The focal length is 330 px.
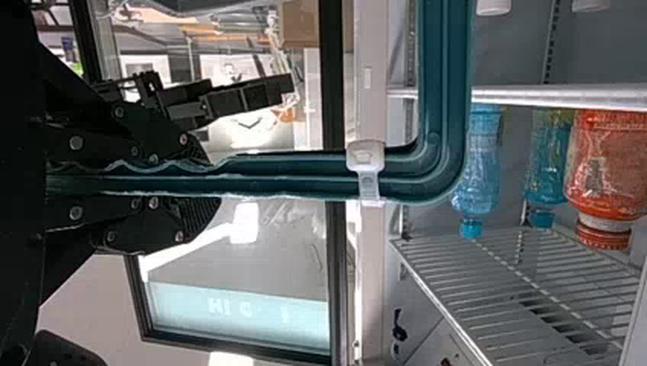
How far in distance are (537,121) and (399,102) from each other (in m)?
0.214

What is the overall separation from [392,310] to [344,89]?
1.485 feet

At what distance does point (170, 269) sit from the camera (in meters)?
0.764

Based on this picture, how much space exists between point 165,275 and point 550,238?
2.711 ft

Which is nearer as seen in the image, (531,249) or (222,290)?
(531,249)

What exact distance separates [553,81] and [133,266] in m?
0.944

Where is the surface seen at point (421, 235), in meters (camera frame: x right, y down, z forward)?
(0.197, 0.109, 0.665)

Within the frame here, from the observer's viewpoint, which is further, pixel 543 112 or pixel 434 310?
pixel 434 310

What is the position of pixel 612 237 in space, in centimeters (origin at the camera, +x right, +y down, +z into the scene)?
(24.5, 4.7, 27.7)

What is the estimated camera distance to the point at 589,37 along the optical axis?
53.3 centimetres

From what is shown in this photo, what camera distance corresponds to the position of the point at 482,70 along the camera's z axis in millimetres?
599

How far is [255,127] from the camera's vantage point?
0.670m

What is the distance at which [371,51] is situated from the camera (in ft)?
1.819

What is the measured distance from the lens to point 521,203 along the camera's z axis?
27.34 inches

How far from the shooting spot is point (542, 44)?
58.2 centimetres

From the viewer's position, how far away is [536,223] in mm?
498

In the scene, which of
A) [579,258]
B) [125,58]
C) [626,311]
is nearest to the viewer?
[626,311]
